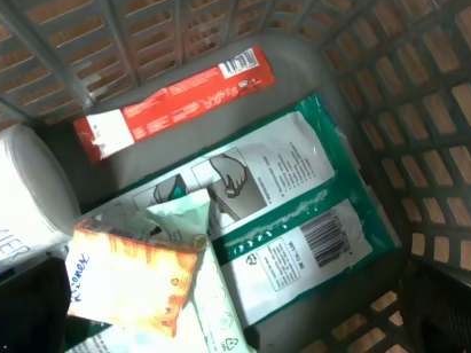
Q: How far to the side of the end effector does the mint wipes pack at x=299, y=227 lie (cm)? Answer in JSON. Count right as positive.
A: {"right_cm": 5.2}
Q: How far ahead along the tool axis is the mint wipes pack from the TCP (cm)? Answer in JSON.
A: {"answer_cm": 15.8}
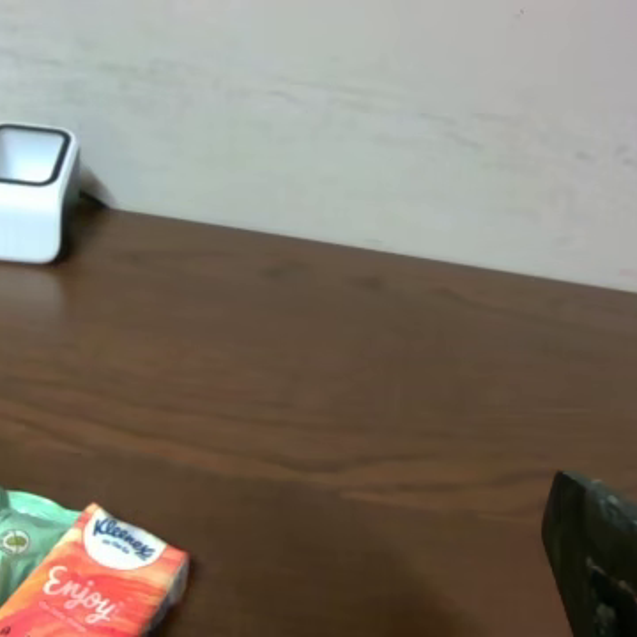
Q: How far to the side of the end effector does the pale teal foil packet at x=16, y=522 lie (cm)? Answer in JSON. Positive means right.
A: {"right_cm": -9.6}
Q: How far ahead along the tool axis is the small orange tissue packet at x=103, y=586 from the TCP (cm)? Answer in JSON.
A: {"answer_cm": 8.2}
